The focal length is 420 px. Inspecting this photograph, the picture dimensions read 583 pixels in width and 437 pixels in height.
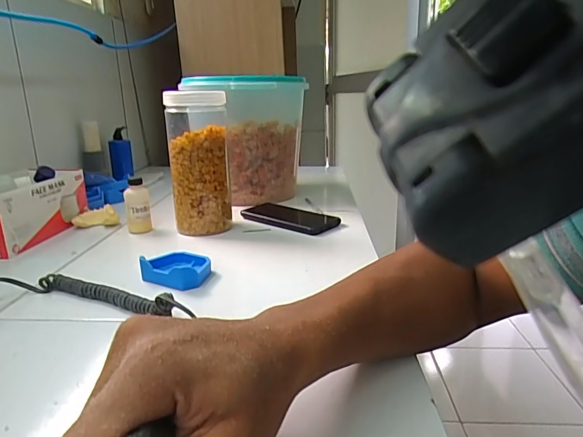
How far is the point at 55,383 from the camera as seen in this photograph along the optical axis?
318 mm

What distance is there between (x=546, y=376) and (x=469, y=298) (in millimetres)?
1315

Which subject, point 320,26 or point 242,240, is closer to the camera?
point 242,240

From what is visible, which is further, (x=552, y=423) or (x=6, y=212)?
(x=552, y=423)

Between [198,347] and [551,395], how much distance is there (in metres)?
1.548

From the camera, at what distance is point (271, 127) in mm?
779

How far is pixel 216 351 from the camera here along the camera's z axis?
20.1 centimetres

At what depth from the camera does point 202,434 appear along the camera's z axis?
0.610ft

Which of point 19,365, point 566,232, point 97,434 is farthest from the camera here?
point 19,365

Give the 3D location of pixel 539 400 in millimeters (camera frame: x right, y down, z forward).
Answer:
(800, 588, 1367)

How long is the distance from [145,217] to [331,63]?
179.9 centimetres

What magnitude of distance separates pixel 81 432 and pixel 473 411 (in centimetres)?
146.7

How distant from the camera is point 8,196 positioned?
56.4 cm

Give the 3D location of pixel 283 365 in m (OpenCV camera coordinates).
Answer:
(-0.004, 0.077, 0.221)

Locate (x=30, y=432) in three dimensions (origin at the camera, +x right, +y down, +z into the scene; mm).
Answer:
(-170, 140, 276)

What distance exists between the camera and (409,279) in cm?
33.2

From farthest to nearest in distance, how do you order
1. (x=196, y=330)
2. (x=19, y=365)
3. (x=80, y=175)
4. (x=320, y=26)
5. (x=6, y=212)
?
(x=320, y=26) > (x=80, y=175) > (x=6, y=212) > (x=19, y=365) > (x=196, y=330)

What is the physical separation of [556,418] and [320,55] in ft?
6.253

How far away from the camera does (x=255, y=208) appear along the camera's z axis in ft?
2.364

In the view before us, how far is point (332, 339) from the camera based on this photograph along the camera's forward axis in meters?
0.253

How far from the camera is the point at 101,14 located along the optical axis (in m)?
1.079

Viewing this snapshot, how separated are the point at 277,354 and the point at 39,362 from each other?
0.779 feet

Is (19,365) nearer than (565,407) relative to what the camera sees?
Yes
